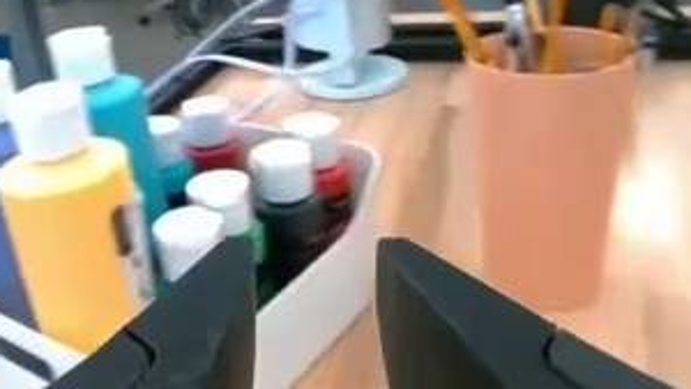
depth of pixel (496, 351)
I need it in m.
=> 0.073 m
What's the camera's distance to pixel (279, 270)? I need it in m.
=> 0.358 m
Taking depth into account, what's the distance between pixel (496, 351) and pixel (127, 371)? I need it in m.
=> 0.034 m
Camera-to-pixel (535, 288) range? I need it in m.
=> 0.400 m
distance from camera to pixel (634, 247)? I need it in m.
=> 0.446 m
